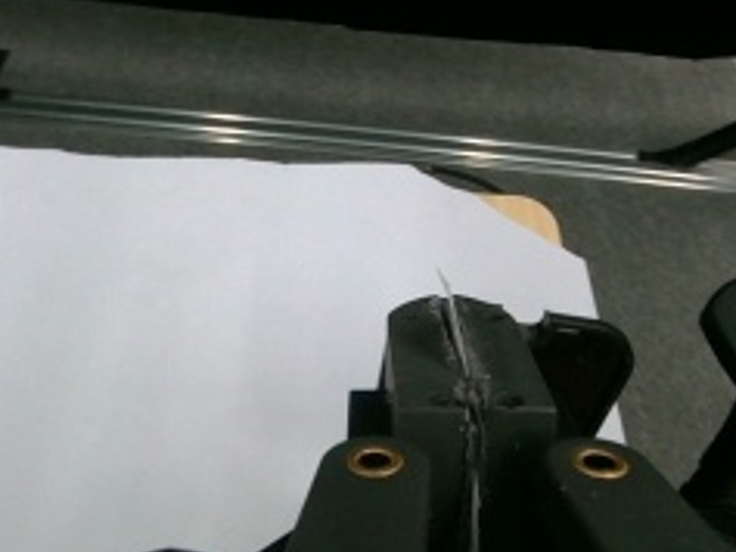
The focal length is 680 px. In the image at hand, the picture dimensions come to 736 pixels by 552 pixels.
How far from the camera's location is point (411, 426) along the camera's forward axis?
0.083 m

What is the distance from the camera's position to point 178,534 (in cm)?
30.0

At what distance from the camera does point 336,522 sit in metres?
0.062

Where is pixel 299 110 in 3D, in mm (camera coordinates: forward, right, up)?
(1442, -142, 348)

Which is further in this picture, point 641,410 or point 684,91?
point 684,91

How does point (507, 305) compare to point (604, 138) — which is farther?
point (604, 138)

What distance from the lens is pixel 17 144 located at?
133.5cm

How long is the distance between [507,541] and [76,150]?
1.413 metres

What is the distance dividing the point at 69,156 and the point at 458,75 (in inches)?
49.03

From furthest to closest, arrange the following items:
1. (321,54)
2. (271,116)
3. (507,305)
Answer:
(321,54), (271,116), (507,305)

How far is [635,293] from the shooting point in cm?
123.4

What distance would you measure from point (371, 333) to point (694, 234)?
116.4 cm

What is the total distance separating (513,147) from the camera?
55.56 inches

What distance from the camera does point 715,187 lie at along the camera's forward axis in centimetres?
140.6

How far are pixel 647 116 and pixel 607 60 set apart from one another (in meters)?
0.200

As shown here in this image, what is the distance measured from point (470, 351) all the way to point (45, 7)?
1.757 metres

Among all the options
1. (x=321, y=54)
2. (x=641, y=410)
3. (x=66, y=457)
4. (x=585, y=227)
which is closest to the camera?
(x=66, y=457)

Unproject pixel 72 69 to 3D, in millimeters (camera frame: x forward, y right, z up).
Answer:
(1456, -621, 434)

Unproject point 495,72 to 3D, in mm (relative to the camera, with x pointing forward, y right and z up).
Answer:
(1562, 293, 465)

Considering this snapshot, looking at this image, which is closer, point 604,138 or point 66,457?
point 66,457

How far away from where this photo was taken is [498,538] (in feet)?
0.264

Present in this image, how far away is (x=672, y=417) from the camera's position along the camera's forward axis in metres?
1.100

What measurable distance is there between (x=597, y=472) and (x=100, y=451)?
299 mm
